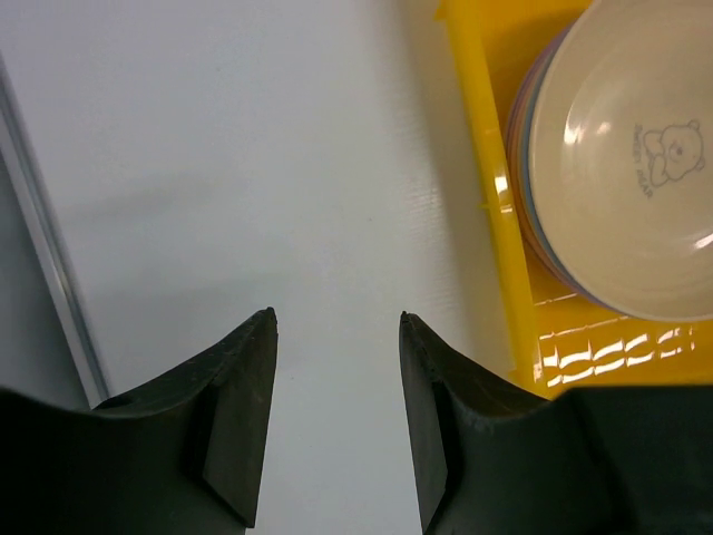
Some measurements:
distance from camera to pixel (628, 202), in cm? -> Approximately 26.4 cm.
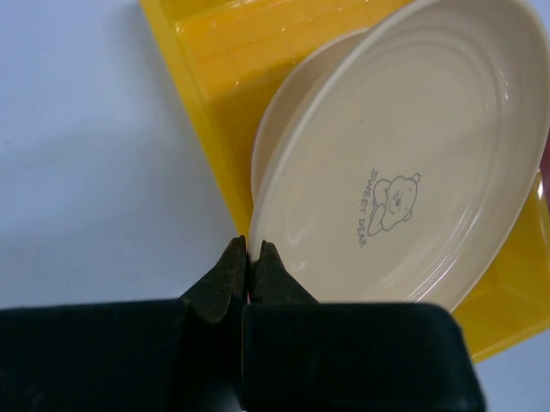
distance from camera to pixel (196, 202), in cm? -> Approximately 30.0 cm.
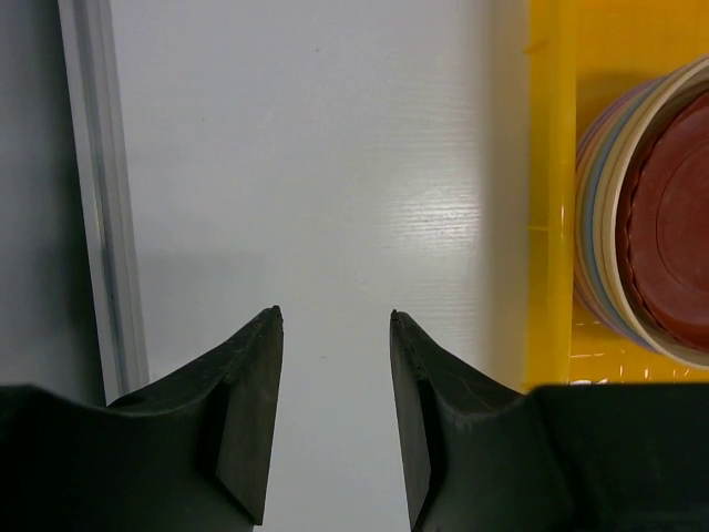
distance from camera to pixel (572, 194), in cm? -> Approximately 27.2 cm.
